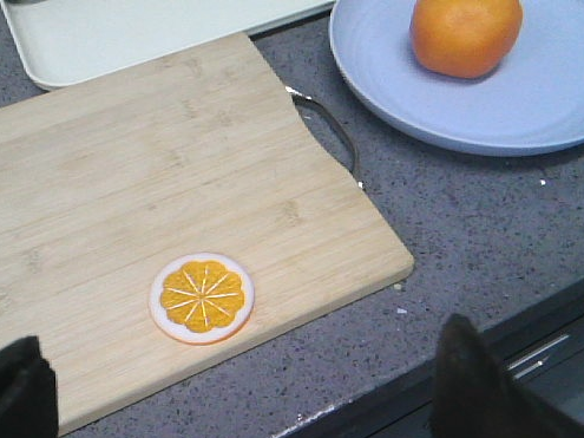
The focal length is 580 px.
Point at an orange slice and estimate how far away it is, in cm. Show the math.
Location: (203, 292)
Endpoints: (149, 298), (253, 298)
Span in the image = 253 − 149 = 104 px
Actual span ≈ 5.8 cm
Depth = focal length × actual span / span in the image = 580 × 5.8 / 104 = 32.3 cm
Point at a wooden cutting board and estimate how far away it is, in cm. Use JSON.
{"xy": [33, 215], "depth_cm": 36.0}
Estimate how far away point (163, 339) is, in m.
0.312
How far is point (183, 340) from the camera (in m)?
0.308
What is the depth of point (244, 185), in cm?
36.9
